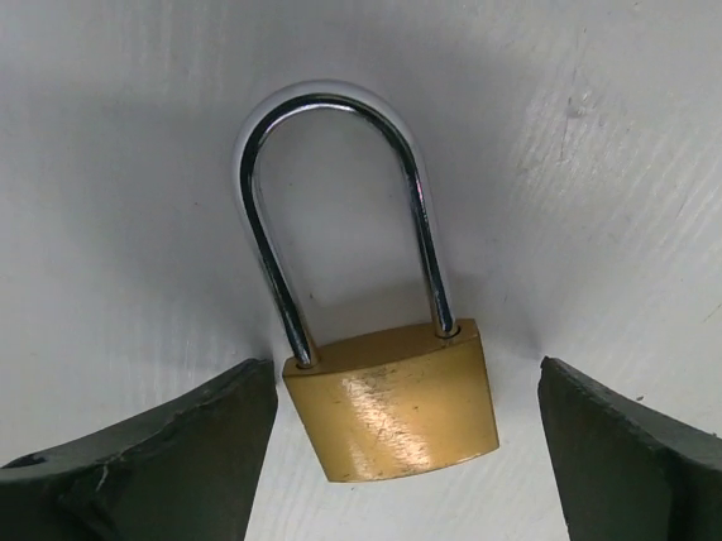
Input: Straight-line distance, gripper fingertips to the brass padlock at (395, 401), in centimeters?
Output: 1.4
